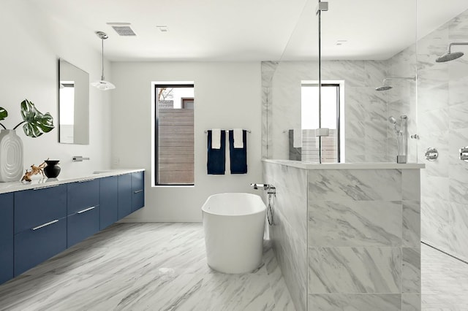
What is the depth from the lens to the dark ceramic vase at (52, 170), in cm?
209.4
